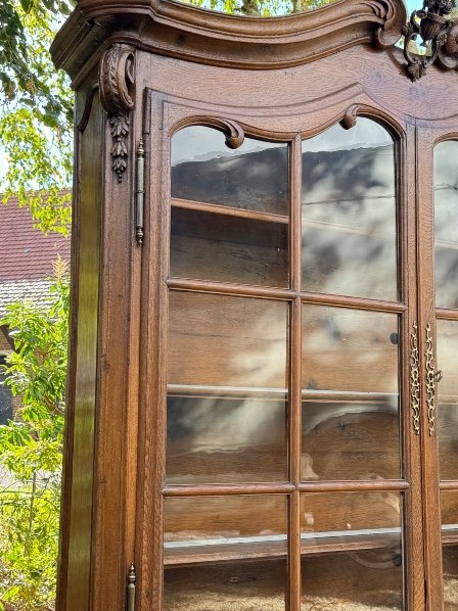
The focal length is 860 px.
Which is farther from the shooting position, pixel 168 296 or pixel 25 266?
pixel 25 266

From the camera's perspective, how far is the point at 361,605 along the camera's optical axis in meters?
2.45

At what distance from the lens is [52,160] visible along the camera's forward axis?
687 cm

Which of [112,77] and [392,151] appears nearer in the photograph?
[112,77]

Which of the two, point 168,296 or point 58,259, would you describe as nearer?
point 168,296

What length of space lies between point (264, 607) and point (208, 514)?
0.32m

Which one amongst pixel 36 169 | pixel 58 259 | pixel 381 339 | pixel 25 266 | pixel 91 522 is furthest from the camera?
pixel 25 266

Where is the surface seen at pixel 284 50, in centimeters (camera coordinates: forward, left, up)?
(251, -16, 72)

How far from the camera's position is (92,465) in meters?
2.23

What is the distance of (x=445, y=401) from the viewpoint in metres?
2.71

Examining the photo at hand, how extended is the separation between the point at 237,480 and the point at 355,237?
83 cm

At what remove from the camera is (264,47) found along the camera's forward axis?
2.47 meters

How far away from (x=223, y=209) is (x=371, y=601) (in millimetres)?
1219

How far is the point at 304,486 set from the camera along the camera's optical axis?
2.40 meters

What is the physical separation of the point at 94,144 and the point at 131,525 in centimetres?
107

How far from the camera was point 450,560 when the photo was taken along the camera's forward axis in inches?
102

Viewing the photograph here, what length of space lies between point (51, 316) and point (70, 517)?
2.46 metres

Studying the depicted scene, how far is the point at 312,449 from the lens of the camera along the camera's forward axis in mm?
2478

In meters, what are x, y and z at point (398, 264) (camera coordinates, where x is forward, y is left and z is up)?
(2.66, -0.53, 0.13)

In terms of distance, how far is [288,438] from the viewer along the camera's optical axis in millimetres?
2424

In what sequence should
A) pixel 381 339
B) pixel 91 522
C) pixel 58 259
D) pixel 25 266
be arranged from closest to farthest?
1. pixel 91 522
2. pixel 381 339
3. pixel 58 259
4. pixel 25 266

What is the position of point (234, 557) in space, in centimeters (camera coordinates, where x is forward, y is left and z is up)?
(232, -2, -69)

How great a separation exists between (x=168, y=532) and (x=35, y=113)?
9.27 ft
